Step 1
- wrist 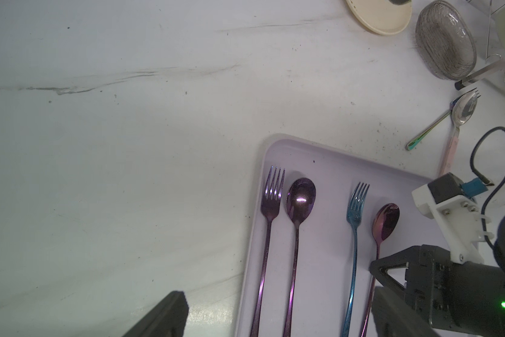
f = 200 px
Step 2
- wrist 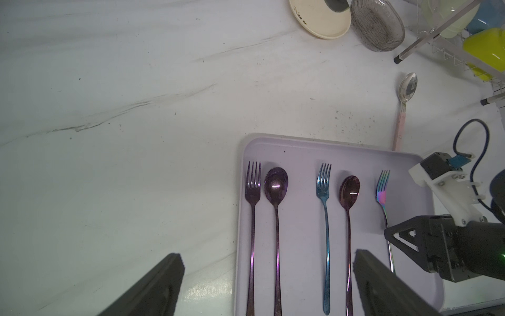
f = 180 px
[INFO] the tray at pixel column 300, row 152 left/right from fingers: right by 8 centimeters
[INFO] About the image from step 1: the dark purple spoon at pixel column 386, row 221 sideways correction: right by 17 centimeters
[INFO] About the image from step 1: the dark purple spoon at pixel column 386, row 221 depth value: 28 centimeters
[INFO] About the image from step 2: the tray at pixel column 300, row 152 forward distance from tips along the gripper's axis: 22 centimeters
